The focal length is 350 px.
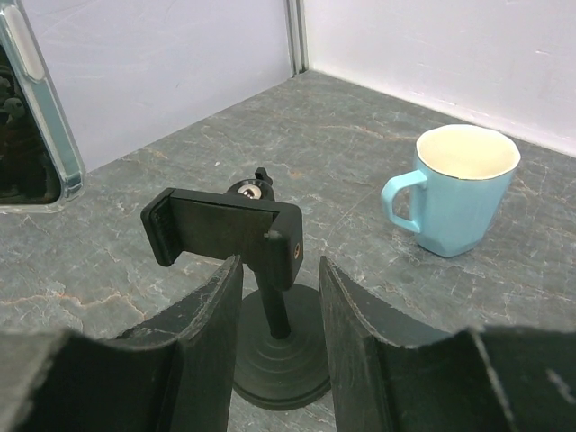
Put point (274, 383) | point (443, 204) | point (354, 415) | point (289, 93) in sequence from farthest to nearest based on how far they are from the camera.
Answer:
1. point (289, 93)
2. point (443, 204)
3. point (274, 383)
4. point (354, 415)

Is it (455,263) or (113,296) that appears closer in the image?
(455,263)

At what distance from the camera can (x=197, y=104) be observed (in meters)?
0.707

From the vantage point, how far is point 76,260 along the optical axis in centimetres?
41.9

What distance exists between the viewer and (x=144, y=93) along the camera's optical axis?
24.87 inches

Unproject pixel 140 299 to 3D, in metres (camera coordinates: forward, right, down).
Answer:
(0.366, -0.152, 0.086)

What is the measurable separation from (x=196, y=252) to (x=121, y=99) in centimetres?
54.0

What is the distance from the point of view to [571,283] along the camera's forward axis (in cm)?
31.9

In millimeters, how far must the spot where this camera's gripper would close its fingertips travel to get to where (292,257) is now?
9

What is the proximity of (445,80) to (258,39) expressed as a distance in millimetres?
382

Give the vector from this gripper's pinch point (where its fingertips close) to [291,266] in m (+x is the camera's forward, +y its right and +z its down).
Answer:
(0.007, 0.004, 0.001)

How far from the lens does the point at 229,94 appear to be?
742mm

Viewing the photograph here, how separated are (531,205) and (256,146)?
1.235 feet

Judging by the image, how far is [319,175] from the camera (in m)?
0.480

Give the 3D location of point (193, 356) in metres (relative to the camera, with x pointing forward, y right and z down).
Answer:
(0.068, -0.018, 0.027)

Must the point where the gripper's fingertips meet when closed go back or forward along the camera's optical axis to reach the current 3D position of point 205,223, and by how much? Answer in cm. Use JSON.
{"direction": "forward", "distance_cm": 2.2}

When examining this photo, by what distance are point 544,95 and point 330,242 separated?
36.2cm

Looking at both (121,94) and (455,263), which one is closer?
(455,263)

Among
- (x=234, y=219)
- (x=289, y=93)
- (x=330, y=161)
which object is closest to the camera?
(x=234, y=219)

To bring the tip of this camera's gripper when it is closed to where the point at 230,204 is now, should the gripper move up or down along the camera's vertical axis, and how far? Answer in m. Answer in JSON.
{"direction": "up", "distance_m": 0.026}

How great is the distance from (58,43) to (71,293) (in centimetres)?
38.4

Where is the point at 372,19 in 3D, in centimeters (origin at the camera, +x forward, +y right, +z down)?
(61.4, 15.1, -34.8)

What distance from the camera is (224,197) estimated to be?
6.54 inches

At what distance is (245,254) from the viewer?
17.2 cm

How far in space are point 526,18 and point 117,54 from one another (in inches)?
23.60

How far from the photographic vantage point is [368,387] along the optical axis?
0.062 m

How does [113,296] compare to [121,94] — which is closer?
[113,296]
